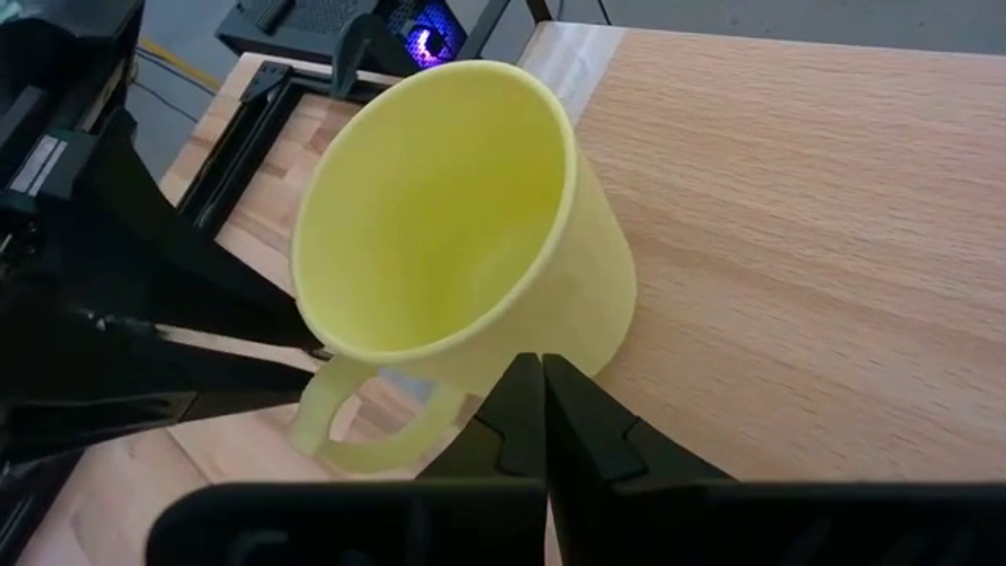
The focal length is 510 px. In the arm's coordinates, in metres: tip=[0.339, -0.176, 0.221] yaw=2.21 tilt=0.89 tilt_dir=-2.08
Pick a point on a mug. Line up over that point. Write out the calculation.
Mug: pixel (456, 250)
Where the gripper would land: (638, 432)
Offset right in the picture ~ -0.053 m
Offset up in the picture ~ 0.066 m
Picture right, in the arm's axes = (cos(yaw), sin(yaw)) = (cos(2.21), sin(2.21)) = (-0.597, 0.803)
Picture up, in the arm's axes = (-sin(yaw), cos(yaw)) = (-0.803, -0.597)
Move = offset right * picture right + offset up * picture up = -0.053 * (-0.597, 0.803) + 0.066 * (-0.803, -0.597) = (-0.021, -0.082) m
New position = tip + move = (0.339, -0.176) + (-0.021, -0.082) = (0.318, -0.258) m
Length of the move = sqrt((-0.021)**2 + (-0.082)**2) = 0.085 m
Lined up before the move (within 0.02 m)? 0.085 >= 0.02, so no
